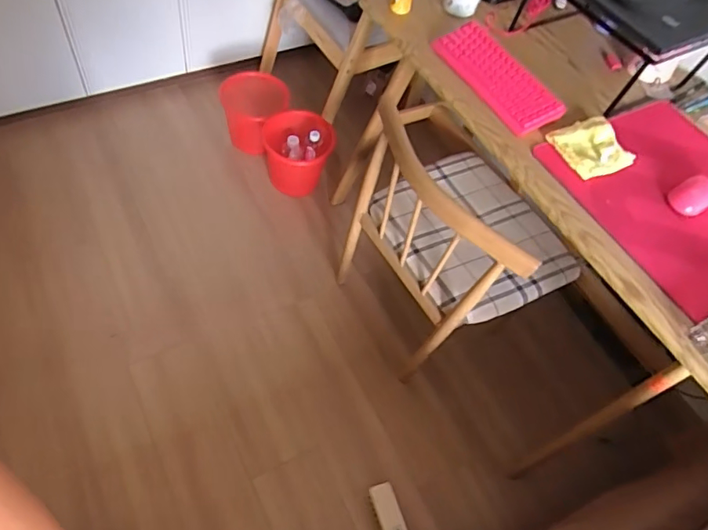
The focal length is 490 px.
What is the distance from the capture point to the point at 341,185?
1.64 meters

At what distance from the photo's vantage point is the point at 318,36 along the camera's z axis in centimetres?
163.6

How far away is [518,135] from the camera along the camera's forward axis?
41.03 inches

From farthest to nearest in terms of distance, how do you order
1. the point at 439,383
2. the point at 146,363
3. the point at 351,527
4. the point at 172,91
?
1. the point at 172,91
2. the point at 439,383
3. the point at 146,363
4. the point at 351,527

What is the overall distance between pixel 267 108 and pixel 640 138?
1021 millimetres

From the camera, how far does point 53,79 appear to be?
151.1 centimetres

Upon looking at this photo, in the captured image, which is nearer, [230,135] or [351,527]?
[351,527]

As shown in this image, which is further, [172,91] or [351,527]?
[172,91]

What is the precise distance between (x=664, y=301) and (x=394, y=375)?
756 millimetres

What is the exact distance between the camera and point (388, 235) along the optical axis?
3.997ft

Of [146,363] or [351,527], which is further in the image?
[146,363]

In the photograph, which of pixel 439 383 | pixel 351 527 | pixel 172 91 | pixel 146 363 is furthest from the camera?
pixel 172 91

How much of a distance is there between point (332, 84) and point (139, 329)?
3.225 feet

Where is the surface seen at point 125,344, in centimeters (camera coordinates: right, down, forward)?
(-65.2, 22.8, 131.5)

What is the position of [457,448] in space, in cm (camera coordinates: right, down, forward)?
(26.9, 50.1, 138.2)

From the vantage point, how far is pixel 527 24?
3.983ft

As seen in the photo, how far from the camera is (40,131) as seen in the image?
1.54m

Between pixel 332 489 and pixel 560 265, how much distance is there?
0.77 metres

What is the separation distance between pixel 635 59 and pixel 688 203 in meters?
0.37

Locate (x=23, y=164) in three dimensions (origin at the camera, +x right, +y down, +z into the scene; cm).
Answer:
(-111.0, -33.7, 151.2)

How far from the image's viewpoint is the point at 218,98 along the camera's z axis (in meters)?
1.66

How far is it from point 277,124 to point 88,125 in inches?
25.73

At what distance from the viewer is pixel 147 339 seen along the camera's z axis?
4.401 ft
